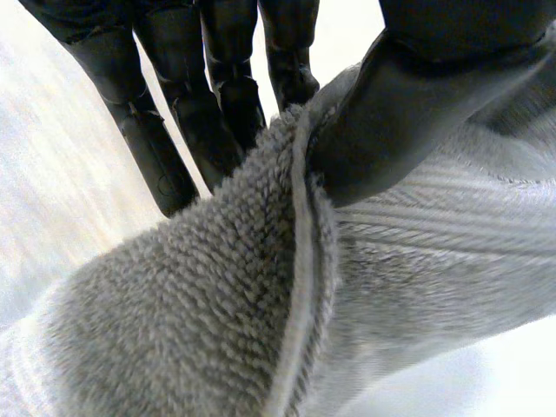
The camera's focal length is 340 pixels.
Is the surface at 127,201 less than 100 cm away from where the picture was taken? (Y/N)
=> Y
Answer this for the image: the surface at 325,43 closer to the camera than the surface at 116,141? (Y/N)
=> N
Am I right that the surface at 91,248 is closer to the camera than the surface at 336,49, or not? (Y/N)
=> Y
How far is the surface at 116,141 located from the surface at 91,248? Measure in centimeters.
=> 16.9 cm
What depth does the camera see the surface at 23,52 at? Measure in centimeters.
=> 46.8 cm
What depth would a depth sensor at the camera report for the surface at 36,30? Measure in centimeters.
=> 47.7 cm
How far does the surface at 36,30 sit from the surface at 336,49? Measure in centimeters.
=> 52.7 cm
